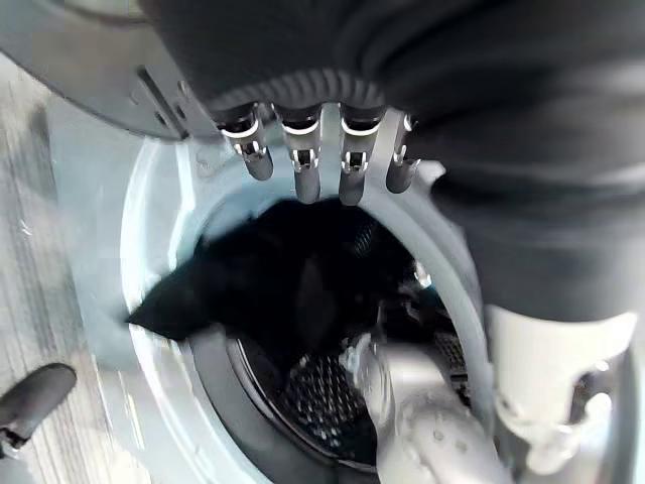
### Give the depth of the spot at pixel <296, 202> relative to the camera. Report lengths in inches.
Maybe 11.1 inches.

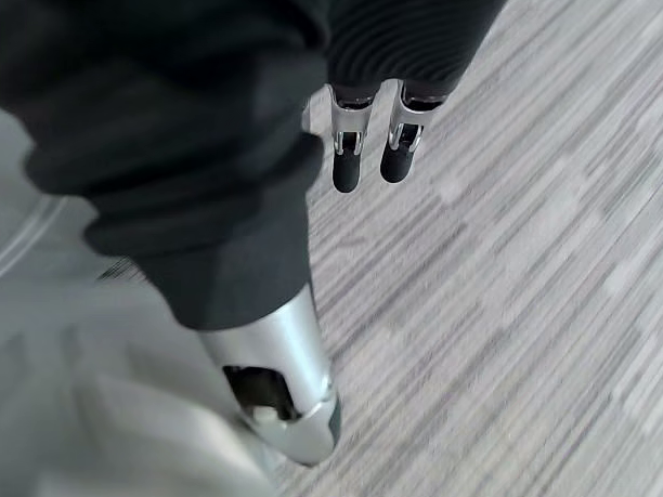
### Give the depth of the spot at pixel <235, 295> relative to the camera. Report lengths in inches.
Maybe 3.2 inches.

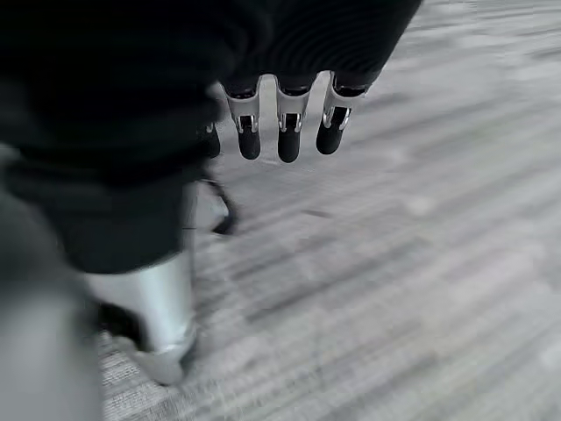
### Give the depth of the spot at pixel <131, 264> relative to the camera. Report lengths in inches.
Maybe 4.0 inches.

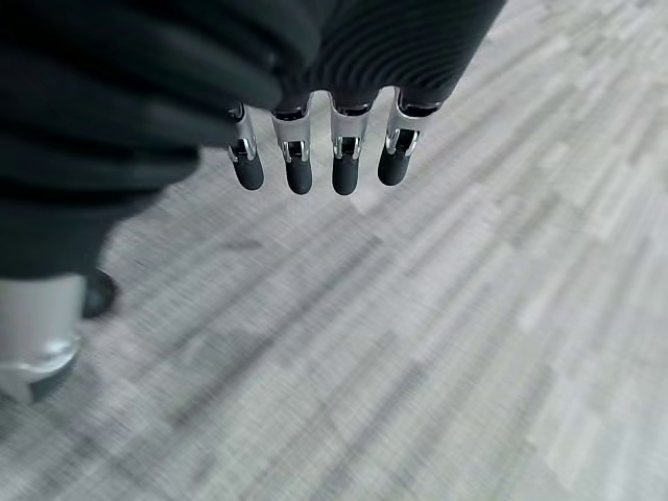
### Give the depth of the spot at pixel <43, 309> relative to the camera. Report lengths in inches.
Maybe 7.2 inches.

